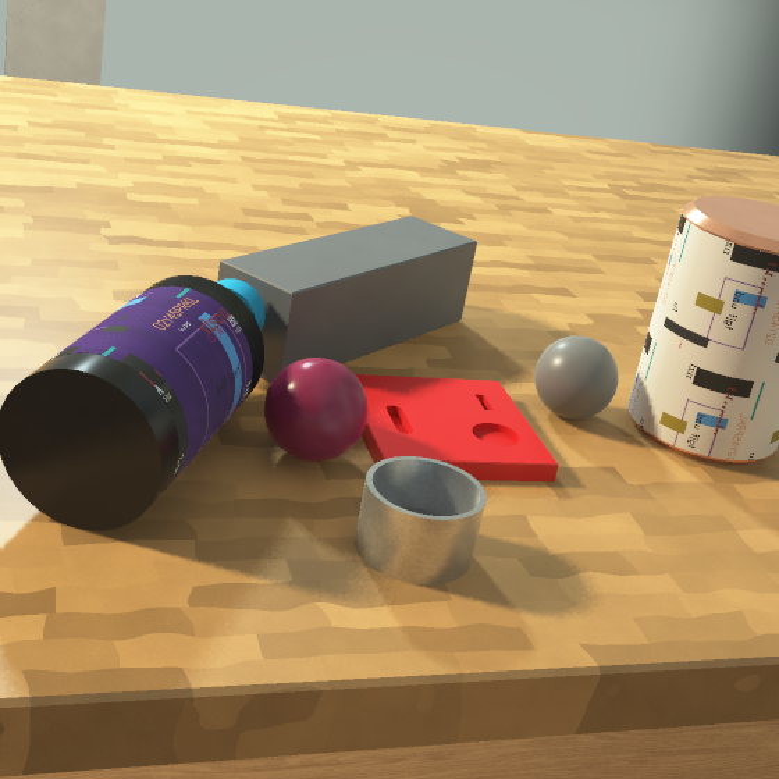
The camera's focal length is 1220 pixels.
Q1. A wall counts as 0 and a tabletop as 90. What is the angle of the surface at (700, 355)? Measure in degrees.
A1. 0

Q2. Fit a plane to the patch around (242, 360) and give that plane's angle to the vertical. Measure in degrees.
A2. 19

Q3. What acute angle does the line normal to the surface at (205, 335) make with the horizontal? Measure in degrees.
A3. 54

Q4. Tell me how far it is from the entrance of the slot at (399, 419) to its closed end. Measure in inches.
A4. 0.2

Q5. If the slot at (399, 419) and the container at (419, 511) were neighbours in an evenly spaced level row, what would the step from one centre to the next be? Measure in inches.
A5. 3.6

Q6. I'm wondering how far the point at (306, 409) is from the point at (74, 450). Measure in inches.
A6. 3.9

